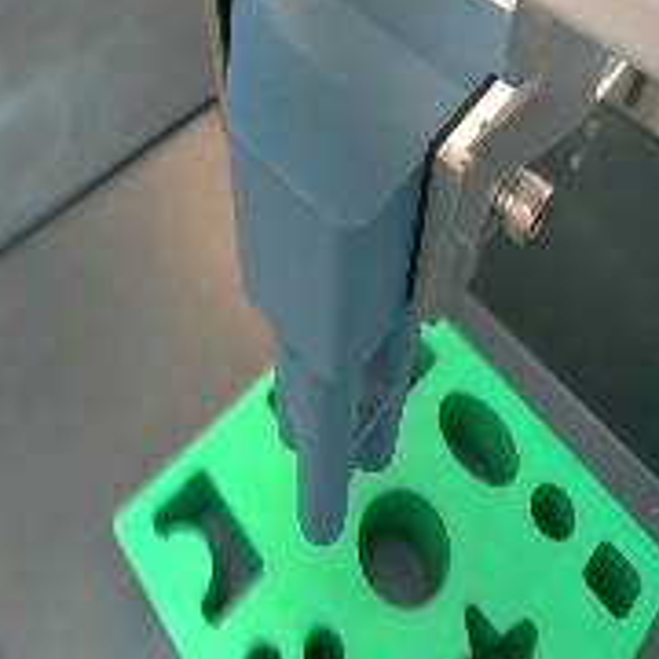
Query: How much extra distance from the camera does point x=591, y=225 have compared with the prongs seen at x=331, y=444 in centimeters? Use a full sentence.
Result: The camera's distance to point x=591, y=225 is greater than its distance to the prongs seen at x=331, y=444 by 19.7 cm.
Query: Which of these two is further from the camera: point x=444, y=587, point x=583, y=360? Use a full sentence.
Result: Checking point x=444, y=587 against point x=583, y=360, the farther from the camera turns out to be point x=583, y=360.
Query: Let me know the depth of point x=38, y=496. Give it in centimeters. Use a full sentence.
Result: Seen from the camera, point x=38, y=496 lies at a depth of 38.2 cm.
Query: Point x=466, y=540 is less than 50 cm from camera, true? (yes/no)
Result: Yes
